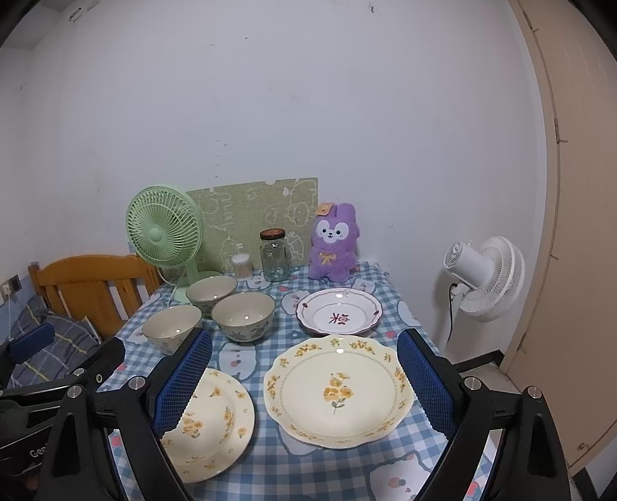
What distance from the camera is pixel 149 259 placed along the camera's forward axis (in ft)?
1.793

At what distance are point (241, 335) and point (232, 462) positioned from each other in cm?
23.7

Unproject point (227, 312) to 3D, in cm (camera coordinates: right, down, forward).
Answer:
(-16.5, 12.5, 47.5)

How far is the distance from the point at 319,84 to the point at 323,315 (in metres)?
0.644

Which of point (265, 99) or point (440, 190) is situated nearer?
point (265, 99)

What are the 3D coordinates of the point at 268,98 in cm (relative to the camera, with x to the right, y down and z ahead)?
(-11.5, -45.0, 62.8)

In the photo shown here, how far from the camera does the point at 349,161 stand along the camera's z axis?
0.705m

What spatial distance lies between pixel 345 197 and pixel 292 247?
22.5 cm

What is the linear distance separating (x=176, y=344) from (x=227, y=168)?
520mm

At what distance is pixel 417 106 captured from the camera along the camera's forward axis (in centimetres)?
65.0

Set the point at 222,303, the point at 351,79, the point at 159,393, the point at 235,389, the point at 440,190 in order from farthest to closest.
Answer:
1. the point at 440,190
2. the point at 351,79
3. the point at 222,303
4. the point at 235,389
5. the point at 159,393

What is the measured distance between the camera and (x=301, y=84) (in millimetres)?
619

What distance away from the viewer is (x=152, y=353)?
409mm

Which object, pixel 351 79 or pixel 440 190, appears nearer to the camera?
pixel 351 79

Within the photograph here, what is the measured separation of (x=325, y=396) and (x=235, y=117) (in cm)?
72.8

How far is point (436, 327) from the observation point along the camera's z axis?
3.051 feet

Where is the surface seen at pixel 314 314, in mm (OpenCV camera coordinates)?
(14, 138, 528)

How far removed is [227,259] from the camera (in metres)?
0.779

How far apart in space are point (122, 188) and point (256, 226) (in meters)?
0.512

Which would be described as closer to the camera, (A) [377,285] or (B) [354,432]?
(B) [354,432]

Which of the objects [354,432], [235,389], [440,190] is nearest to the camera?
[354,432]

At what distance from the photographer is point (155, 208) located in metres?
0.489

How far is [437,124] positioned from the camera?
67.0 centimetres
